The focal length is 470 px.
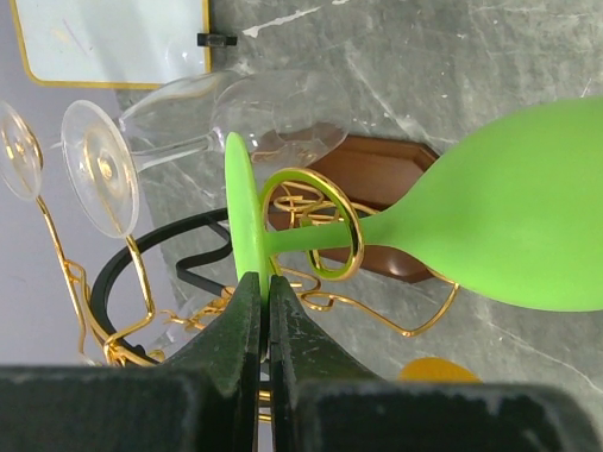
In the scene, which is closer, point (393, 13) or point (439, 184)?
point (439, 184)

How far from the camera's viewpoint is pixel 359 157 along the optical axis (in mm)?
441

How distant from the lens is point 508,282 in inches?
6.30

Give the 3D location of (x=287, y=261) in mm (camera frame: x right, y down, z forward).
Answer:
(-18, 43, 568)

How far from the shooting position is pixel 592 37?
31.7 cm

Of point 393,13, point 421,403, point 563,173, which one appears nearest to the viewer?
point 421,403

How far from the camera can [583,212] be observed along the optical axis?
0.483ft

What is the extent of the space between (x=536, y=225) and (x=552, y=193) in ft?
0.036

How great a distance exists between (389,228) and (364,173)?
0.289 metres

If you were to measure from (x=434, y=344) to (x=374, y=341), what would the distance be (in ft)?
0.243

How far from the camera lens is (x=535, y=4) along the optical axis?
1.077ft

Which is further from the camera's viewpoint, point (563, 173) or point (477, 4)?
point (477, 4)

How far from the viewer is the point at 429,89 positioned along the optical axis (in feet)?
1.289

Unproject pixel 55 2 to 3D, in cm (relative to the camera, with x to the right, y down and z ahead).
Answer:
(-25.8, -23.4, 46.7)

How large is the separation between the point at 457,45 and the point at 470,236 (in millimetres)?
266

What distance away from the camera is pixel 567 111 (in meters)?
0.166

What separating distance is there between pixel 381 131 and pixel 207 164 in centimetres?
25.2

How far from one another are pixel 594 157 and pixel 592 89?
21.9 cm

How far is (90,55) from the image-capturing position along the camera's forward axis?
0.490 meters

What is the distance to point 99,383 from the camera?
0.114 ft

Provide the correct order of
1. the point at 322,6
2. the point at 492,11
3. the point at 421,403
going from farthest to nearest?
1. the point at 322,6
2. the point at 492,11
3. the point at 421,403

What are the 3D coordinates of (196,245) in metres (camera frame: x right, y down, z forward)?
(-0.153, 0.029, 0.671)

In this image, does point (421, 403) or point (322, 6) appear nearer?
point (421, 403)
